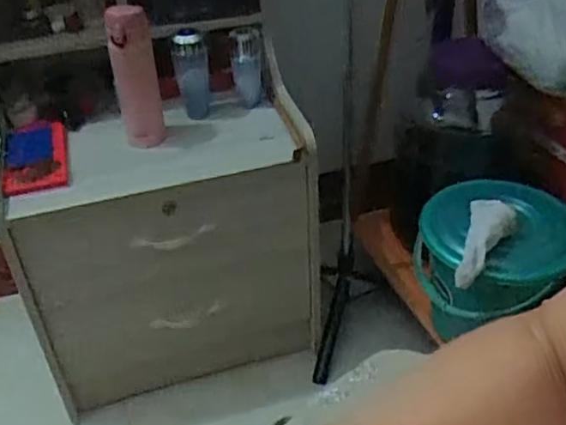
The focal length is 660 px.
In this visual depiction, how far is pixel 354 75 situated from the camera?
1.336m

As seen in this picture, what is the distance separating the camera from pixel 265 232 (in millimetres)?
1128

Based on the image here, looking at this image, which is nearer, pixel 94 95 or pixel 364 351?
pixel 94 95

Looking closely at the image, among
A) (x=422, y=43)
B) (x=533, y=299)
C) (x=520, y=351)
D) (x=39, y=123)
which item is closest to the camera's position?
(x=520, y=351)

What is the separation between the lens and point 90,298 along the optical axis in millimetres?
1106

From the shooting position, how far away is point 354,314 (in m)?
1.379

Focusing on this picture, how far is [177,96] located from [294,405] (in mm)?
631

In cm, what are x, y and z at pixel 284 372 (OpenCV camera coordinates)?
(0.3, 32.4, 135.5)

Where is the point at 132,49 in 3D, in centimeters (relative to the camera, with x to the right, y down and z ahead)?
(-23.4, -25.4, 102.6)

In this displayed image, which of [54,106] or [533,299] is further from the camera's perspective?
[54,106]

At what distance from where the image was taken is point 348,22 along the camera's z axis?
1.228 meters

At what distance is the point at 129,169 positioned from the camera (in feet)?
3.432

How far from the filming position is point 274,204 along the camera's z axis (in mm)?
1091

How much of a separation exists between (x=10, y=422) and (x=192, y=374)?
0.334m

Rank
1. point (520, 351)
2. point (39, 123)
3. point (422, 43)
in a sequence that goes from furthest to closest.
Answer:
point (422, 43) > point (39, 123) > point (520, 351)

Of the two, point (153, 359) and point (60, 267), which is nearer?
point (60, 267)

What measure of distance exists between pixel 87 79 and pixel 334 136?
55.1cm

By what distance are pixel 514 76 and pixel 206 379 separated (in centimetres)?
82.2

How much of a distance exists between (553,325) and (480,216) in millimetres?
726

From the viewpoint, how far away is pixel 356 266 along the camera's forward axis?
138.2 centimetres

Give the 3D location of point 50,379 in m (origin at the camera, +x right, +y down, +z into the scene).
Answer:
(-0.435, 0.310, 1.254)

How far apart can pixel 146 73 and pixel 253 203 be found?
281 mm

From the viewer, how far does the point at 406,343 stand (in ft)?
4.582
